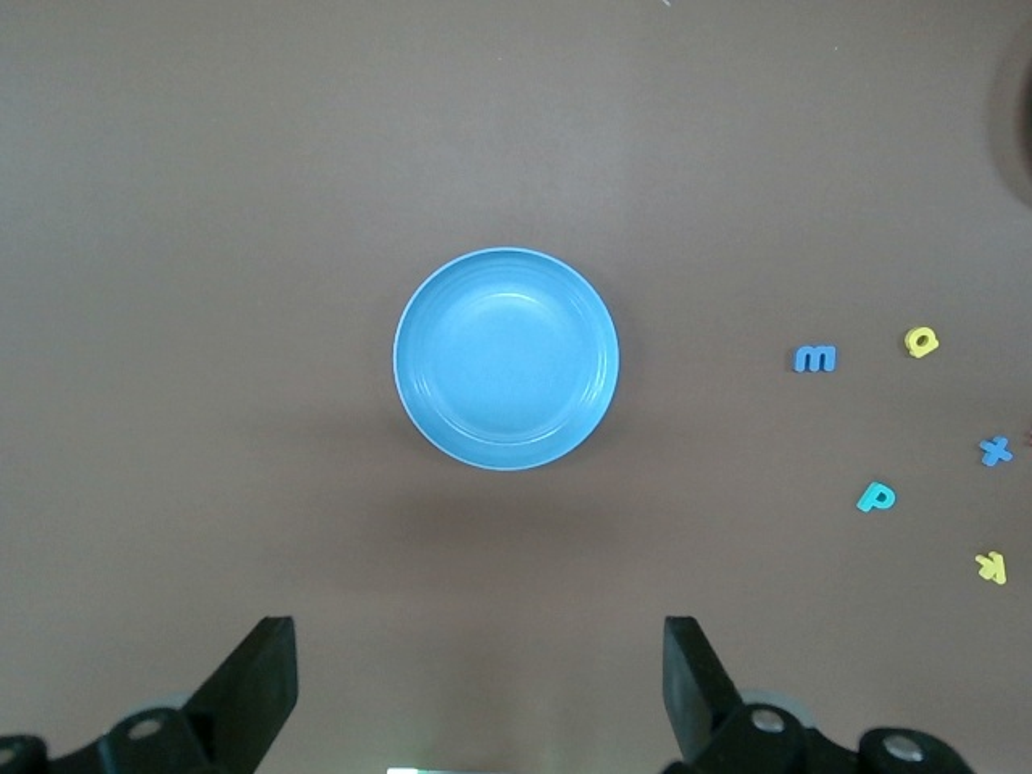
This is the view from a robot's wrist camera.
**Question:** 0.08 m of clearance, enough for the blue plate at (507, 353)? Return a boolean.
**Answer:** false

